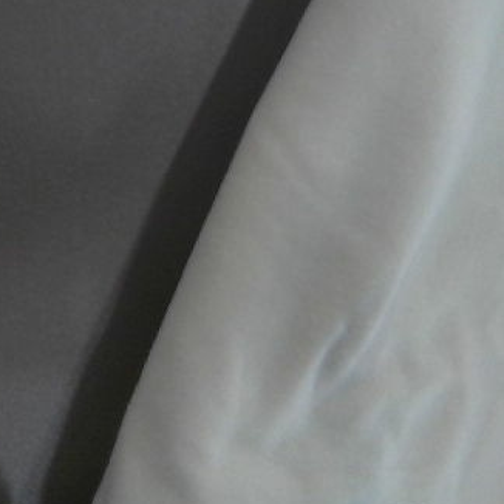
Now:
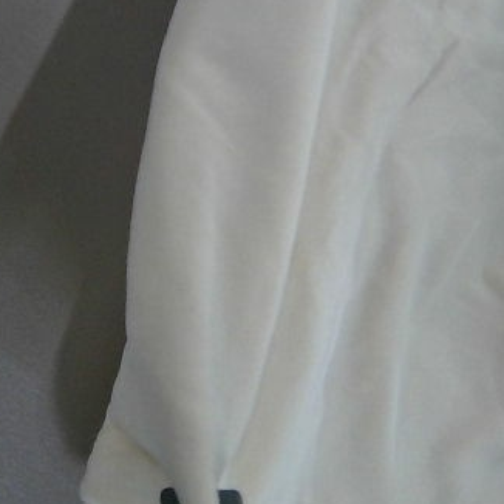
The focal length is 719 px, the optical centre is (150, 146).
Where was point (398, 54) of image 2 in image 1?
out of view
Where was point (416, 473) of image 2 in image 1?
out of view
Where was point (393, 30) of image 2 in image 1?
out of view
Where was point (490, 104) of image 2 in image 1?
out of view
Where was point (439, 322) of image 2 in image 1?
out of view
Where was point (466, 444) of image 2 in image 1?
out of view
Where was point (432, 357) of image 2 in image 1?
out of view
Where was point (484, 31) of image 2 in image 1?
out of view
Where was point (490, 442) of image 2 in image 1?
out of view
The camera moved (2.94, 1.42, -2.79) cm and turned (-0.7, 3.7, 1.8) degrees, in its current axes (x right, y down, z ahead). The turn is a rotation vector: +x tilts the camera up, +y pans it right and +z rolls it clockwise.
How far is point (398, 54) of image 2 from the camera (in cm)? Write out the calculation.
In image 1: out of view, so can't triangulate
Depth by eye ≈ 21.7 cm
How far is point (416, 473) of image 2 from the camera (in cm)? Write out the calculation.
In image 1: out of view, so can't triangulate
Depth by eye ≈ 24.2 cm
